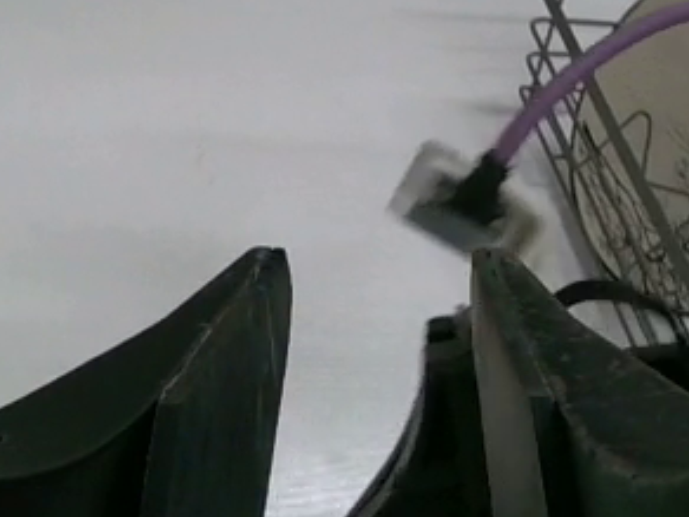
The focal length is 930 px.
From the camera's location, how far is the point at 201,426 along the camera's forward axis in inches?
3.68

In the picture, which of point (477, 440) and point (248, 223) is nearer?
point (477, 440)

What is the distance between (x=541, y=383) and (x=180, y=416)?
33 millimetres

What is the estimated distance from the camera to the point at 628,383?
0.288 ft

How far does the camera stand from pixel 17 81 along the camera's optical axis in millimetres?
530

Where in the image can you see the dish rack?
[574,46]

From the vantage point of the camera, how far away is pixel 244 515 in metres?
0.12

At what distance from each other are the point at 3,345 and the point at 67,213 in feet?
0.27

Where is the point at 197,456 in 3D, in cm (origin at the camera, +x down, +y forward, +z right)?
(1.9, 9.2, -1.4)

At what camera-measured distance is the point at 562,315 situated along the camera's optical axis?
10.9cm

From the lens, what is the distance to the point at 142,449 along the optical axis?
77mm

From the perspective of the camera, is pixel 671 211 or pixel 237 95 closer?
pixel 671 211

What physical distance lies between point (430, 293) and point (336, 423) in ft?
0.33

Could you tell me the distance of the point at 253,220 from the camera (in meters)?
0.52

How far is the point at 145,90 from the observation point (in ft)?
1.81

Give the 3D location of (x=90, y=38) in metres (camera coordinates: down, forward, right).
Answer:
(-0.134, 0.563, -0.154)

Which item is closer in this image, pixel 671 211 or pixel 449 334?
pixel 449 334

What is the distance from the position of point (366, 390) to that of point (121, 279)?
0.14 metres
